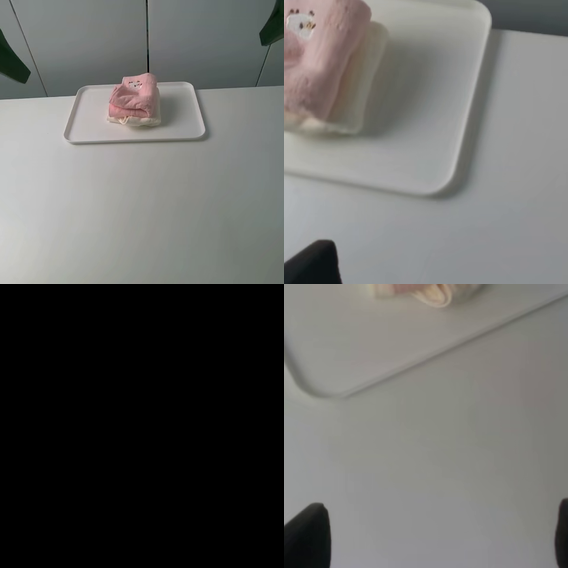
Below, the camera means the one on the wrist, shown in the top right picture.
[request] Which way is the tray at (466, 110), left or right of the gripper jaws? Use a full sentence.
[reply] From the hand's current position, the tray at (466, 110) is to the left.
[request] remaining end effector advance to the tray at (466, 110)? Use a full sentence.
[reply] The gripper's remaining advance to be level with the tray at (466, 110) is 347 mm.
